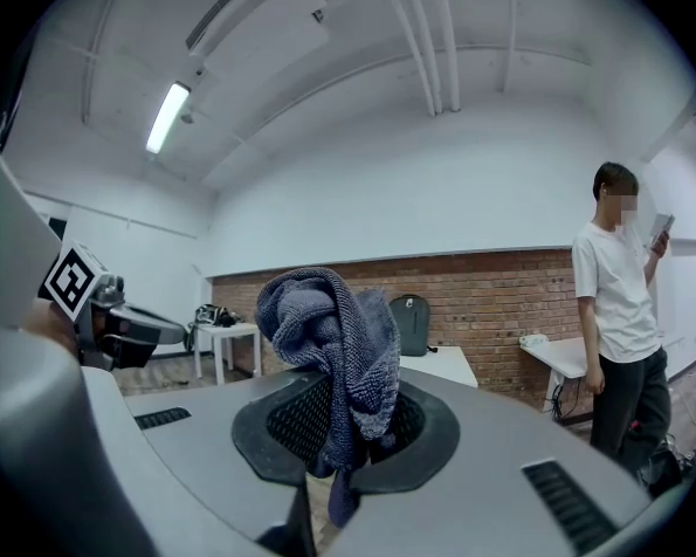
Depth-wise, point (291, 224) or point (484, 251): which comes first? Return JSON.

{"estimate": "point (484, 251)"}

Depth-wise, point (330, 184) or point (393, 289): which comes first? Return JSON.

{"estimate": "point (393, 289)"}

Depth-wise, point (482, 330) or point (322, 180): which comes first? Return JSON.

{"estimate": "point (482, 330)"}

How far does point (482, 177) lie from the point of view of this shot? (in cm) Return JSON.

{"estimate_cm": 98}

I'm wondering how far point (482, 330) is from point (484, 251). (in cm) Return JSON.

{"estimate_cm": 54}

